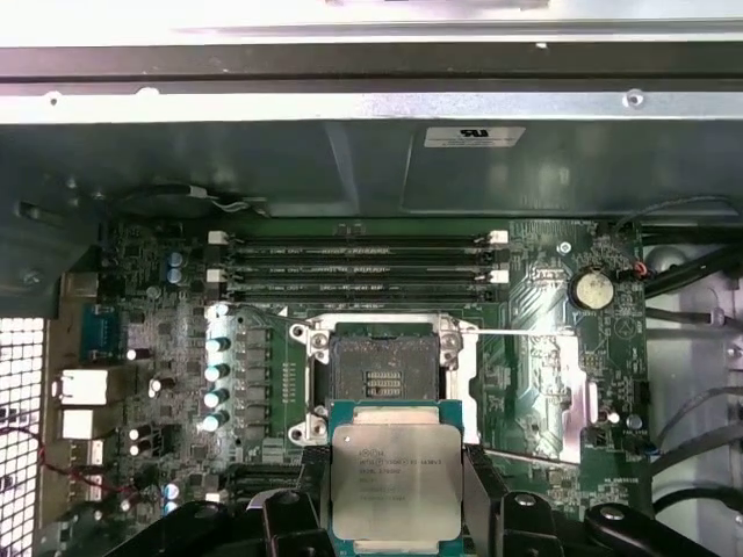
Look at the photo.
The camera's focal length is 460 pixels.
Camera-to-motherboard at pixel x=151, y=348 range?
Roughly 0.254 meters.
Find the cpu socket. Give the pixel, then the depth in m.
x=376, y=377, 0.247 meters
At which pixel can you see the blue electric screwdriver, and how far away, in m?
The camera can't see the blue electric screwdriver from here.
How wide does the coin-cell battery measure?
Roughly 0.024 meters.
